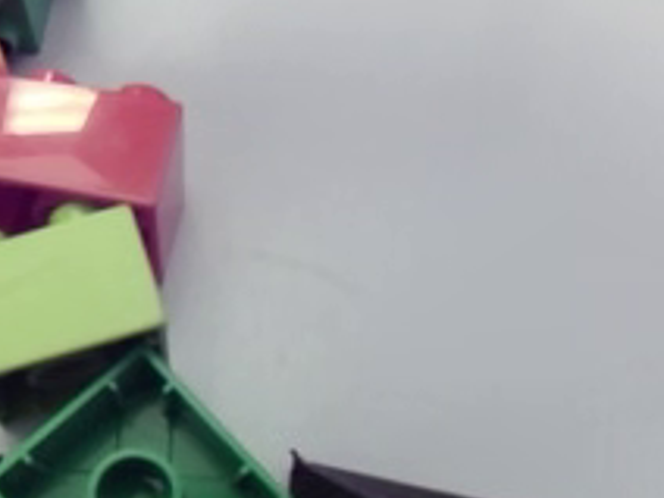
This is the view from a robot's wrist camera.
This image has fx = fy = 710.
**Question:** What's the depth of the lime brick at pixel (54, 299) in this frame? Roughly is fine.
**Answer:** around 9cm

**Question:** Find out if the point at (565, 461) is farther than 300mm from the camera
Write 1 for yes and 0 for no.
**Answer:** 0

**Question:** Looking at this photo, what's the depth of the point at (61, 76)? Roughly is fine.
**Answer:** around 11cm

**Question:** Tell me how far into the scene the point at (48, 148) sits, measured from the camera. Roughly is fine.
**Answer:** around 10cm

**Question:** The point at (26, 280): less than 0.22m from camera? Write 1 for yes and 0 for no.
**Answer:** 1

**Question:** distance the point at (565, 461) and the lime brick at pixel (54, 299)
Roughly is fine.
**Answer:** around 10cm

